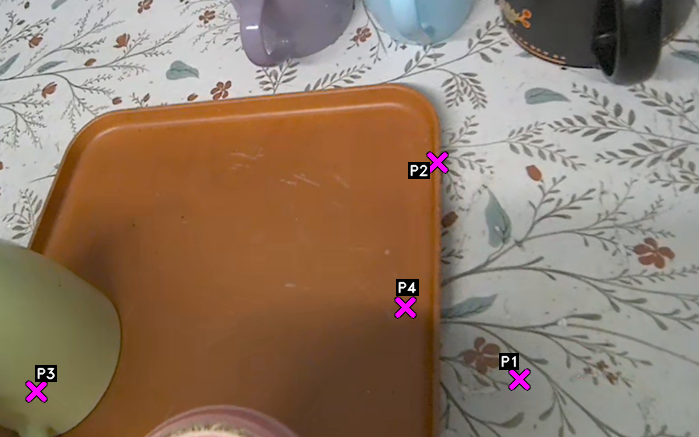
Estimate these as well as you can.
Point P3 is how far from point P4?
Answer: 0.19 m
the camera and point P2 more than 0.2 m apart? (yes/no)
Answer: yes
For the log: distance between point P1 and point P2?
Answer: 0.11 m
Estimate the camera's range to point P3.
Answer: 0.29 m
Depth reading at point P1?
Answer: 0.29 m
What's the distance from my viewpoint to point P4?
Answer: 0.31 m
